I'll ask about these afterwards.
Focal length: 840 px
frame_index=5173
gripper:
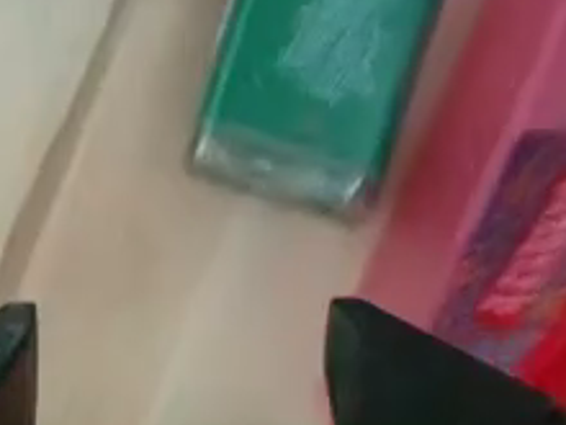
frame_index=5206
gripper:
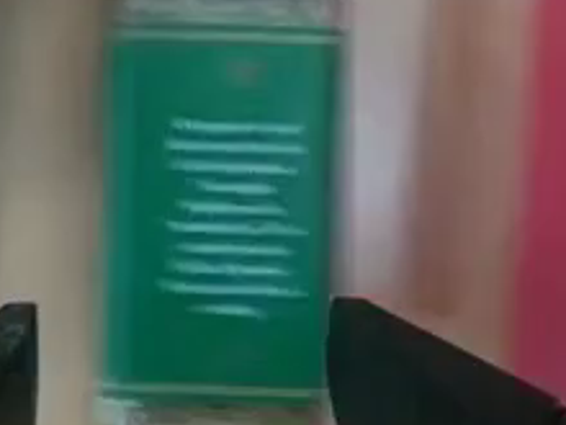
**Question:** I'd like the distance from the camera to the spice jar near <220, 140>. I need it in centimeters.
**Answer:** Close to 13.8 cm.

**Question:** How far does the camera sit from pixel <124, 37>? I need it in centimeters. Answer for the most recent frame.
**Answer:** Looks like 13.7 cm.

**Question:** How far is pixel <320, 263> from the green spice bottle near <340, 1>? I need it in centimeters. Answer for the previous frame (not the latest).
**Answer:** I'd say 7.4 cm.

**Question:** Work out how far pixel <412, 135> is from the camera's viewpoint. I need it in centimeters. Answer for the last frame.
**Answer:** Somewhere near 18.8 cm.

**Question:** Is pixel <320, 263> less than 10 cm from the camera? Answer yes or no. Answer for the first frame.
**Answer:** no

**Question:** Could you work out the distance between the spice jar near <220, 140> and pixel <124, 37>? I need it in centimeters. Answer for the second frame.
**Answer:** I'd say 2.4 cm.

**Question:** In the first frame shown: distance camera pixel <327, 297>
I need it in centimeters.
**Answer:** Around 22.5 cm.

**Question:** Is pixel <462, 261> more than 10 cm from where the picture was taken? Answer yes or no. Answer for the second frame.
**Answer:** yes

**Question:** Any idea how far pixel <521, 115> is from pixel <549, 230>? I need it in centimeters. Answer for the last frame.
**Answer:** It comes to 2.6 cm.

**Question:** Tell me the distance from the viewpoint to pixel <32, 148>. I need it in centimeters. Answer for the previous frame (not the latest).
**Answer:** 20.9 cm, roughly.

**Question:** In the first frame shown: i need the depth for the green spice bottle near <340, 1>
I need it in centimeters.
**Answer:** I'd say 17.7 cm.

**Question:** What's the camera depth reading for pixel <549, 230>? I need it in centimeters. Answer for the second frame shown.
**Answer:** I'd say 18.5 cm.

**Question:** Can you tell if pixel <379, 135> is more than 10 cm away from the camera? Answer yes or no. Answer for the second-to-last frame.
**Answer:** yes

